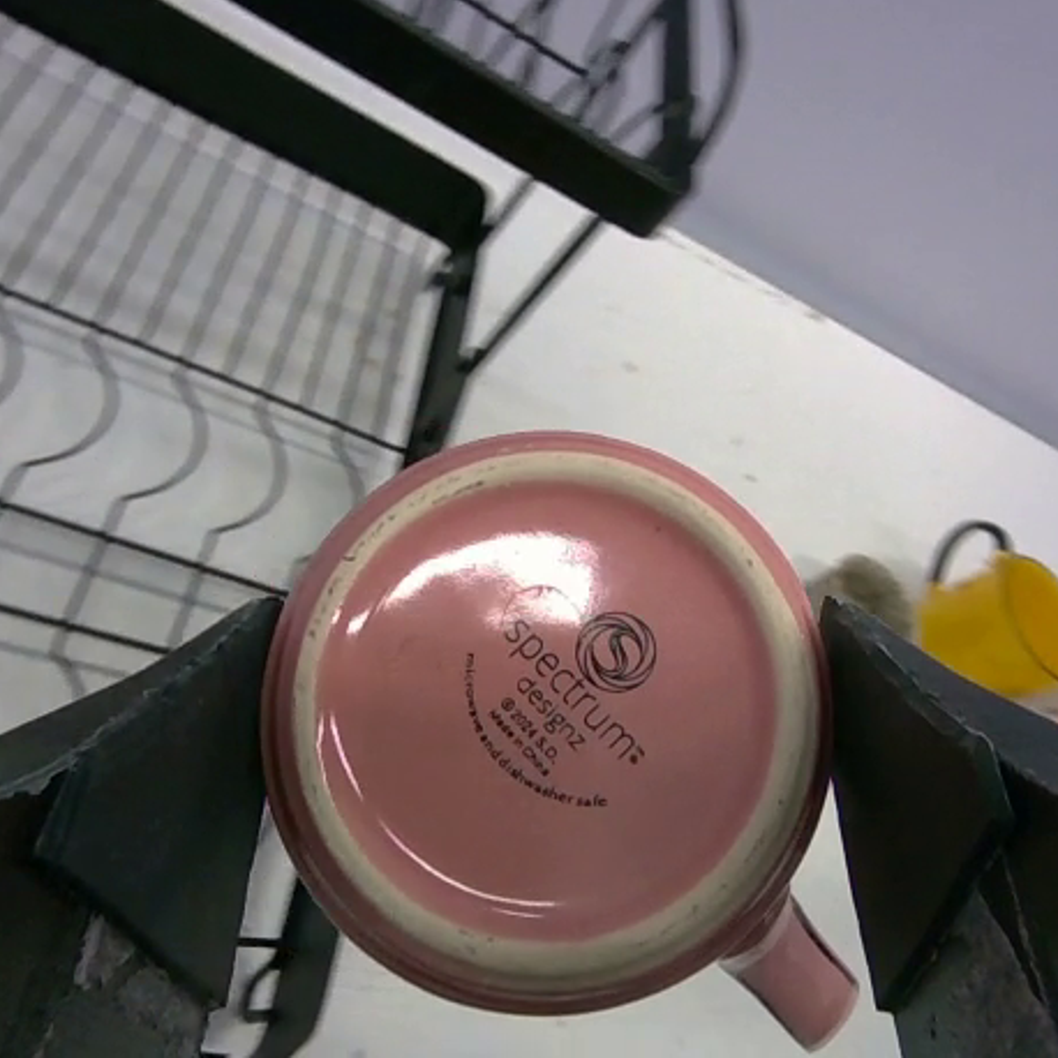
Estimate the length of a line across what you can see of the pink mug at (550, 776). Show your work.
True span ≈ 7.6 cm
Edges: (520, 432), (572, 1012)
Span in pixels = sqrt((572 - 520)^2 + (1012 - 432)^2) = 582 px
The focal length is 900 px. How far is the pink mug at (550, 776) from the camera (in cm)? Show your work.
Distance from the camera = focal length * true span / span in pixels = 900 * 7.6 / 582 = 11.8 cm
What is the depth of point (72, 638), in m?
0.323
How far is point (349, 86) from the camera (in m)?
0.552
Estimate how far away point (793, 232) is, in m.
0.723
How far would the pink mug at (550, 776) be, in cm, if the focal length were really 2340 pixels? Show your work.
Distance from the camera = focal length * true span / span in pixels = 2340 * 7.6 / 582 = 30.6 cm
